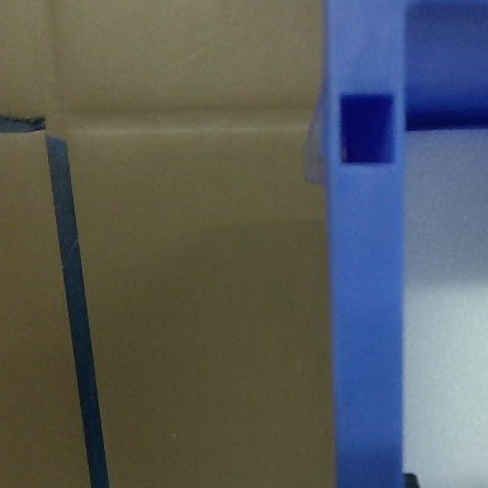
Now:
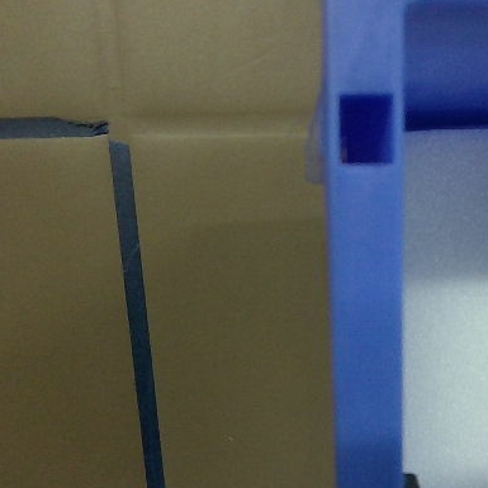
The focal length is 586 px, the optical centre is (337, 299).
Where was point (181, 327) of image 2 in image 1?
[122, 325]
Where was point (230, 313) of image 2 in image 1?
[170, 311]
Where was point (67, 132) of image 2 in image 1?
[5, 128]
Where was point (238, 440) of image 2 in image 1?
[181, 439]
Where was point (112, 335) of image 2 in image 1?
[52, 332]
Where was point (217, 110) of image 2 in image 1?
[154, 106]
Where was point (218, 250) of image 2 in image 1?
[157, 247]
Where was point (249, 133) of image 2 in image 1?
[186, 129]
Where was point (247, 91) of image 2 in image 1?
[184, 87]
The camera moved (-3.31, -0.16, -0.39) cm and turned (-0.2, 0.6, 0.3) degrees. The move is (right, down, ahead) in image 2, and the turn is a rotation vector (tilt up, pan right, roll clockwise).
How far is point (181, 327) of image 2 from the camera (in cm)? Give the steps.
Match in image 1: (122, 325)
Lens distortion: small
Without the rotation = (122, 325) rotated by (0.2, -0.6, -0.3) degrees = (115, 324)
Shift in x = 115 - 181 = -66 px
Pixels from centre = 115 - 337 = -222 px
Depth = (focal length · move right - pixels from centre · move ahead) / shift = (586 · (-3.31) - (-222) · (-0.39)) / (-66) = (-1939.66 - 86.58) / (-66) = -2026.24 / (-66) = 30.7 cm
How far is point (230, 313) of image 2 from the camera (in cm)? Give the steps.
Match in image 1: (170, 311)
Lens distortion: small
Without the rotation = (170, 311) rotated by (0.2, -0.6, -0.3) degrees = (163, 310)
Shift in x = 163 - 230 = -67 px
Pixels from centre = 163 - 337 = -174 px
Depth = (focal length · move right - pixels from centre · move ahead) / shift = (586 · (-3.31) - (-174) · (-0.39)) / (-67) = (-1939.66 - 67.86) / (-67) = -2007.52 / (-67) = 30.0 cm
